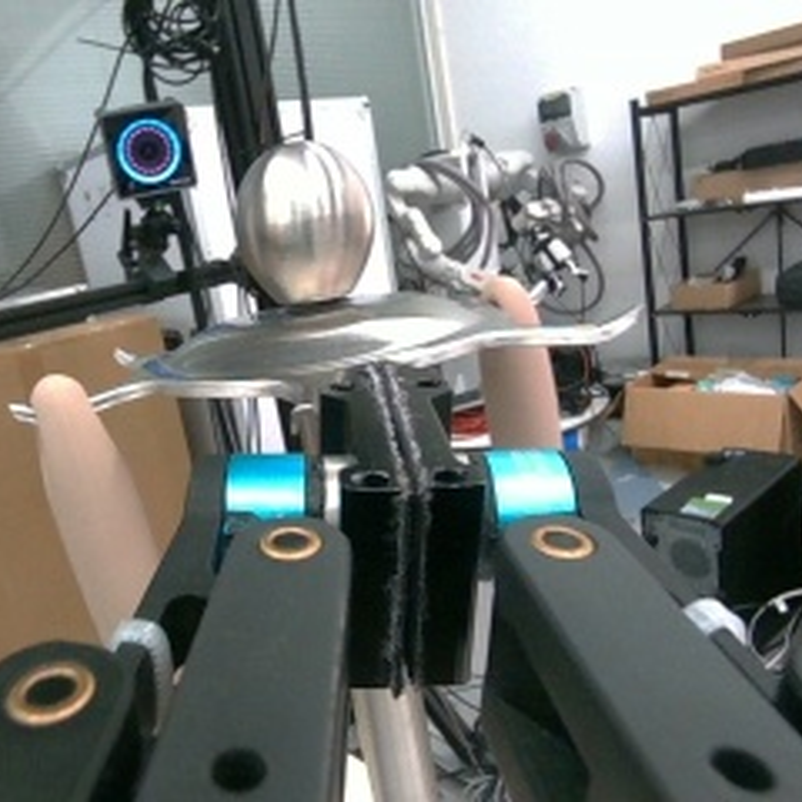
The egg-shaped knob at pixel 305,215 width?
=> The egg-shaped knob at pixel 305,215: about 1.2 inches.
